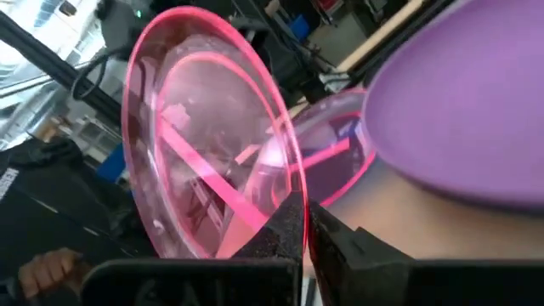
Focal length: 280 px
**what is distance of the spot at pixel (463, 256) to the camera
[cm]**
13 centimetres

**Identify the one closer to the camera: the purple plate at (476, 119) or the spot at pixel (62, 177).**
The purple plate at (476, 119)

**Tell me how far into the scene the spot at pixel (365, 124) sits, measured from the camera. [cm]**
18 centimetres

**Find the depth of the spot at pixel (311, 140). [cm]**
29 centimetres

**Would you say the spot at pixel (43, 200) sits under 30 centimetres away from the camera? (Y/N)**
N

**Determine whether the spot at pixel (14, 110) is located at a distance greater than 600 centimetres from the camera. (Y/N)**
N

